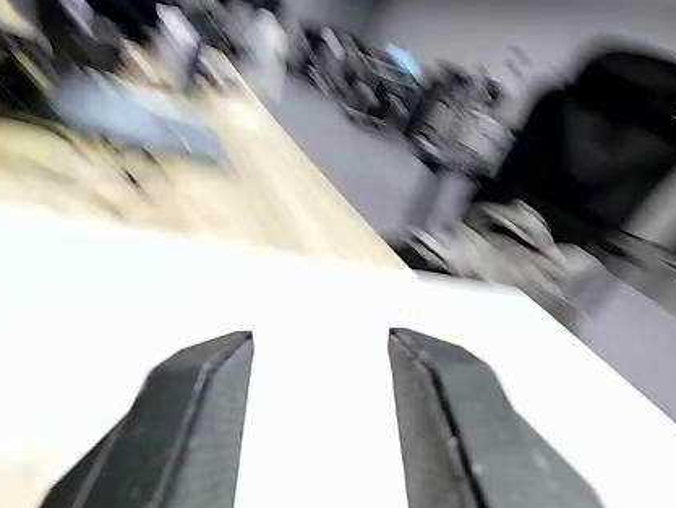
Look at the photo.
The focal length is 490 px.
Is the spot at <185, 482> or is the spot at <436, 354> the farther one from the camera?
It would be the spot at <436, 354>.
Which is the closer of the two, the spot at <397, 375> or the spot at <174, 421>?
The spot at <174, 421> is nearer the lens.
How far from the camera would you say the spot at <218, 382> is, in cm?
Roughly 7.1cm.
distance the spot at <221, 396> and the spot at <174, 421>
I need it in cm.
Best guess: 1.1cm.
Determine the distance from the spot at <218, 382> to the spot at <436, 354>. I need it in cm.
Around 3.4cm.
Report the depth value at the spot at <221, 396>. I need it in cm.
7.2cm, roughly.
Give the 3D distance separating the spot at <397, 375> and the spot at <185, 482>. I need it in cm.
I get 4.3cm.
